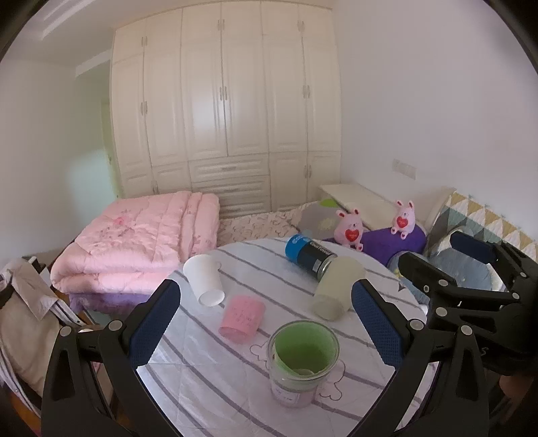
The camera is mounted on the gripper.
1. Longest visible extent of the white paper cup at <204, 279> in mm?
103
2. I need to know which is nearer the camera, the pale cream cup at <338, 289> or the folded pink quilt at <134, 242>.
pale cream cup
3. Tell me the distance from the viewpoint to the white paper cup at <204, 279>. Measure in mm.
353
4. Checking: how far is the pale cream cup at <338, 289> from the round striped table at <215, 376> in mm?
234
